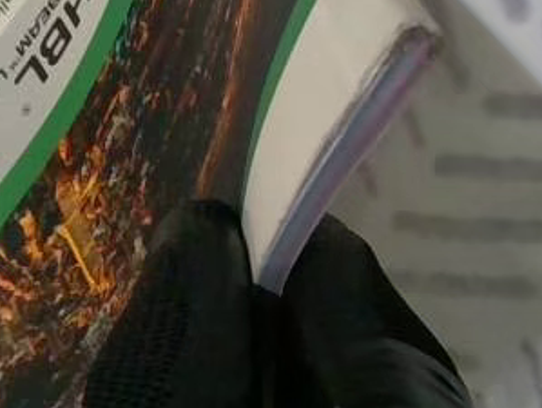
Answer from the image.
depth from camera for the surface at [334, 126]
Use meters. 0.075 m.
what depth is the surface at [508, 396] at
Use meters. The camera is 0.132 m from the surface at [508, 396].
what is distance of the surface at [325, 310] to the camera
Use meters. Roughly 0.073 m from the viewpoint.
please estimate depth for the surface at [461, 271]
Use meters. About 0.131 m.
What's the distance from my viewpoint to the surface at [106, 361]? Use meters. About 0.070 m from the camera.
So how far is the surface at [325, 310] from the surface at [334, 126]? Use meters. About 0.019 m apart.
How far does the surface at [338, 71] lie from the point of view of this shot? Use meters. Maybe 0.077 m.
